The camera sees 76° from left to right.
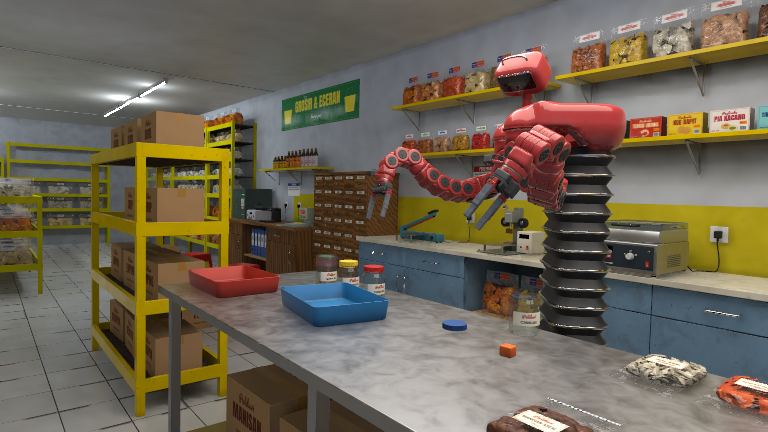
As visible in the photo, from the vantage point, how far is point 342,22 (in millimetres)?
3864

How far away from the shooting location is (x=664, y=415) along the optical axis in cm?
85.5

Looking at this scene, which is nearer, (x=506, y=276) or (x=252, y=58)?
(x=506, y=276)

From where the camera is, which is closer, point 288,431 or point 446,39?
point 288,431

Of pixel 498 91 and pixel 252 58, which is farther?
pixel 252 58

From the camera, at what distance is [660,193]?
2840mm

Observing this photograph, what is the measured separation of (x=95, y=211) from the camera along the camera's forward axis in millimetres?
3650

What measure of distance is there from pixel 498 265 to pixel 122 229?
7.966 ft

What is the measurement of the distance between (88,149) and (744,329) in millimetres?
11418

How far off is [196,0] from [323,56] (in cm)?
154.0

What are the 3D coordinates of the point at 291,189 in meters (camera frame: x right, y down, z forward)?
(-1.162, -0.333, 6.222)

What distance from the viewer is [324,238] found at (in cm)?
489.0

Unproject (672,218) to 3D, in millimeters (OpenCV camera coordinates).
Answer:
(1625, 14, 2789)

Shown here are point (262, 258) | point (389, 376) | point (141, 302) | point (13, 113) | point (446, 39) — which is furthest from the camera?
point (13, 113)

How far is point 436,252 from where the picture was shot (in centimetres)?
352.4

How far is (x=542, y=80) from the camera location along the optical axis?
6.012ft

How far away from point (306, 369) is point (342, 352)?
132 millimetres

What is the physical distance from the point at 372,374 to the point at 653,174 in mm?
2503

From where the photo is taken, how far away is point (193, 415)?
2.675 metres

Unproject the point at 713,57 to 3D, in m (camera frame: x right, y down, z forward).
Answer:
(1.684, -0.810, 2.531)

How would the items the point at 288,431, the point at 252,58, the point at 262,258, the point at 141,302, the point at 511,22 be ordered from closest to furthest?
the point at 288,431, the point at 141,302, the point at 511,22, the point at 252,58, the point at 262,258

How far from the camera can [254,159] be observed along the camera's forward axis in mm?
6994

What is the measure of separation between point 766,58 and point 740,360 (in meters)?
1.485
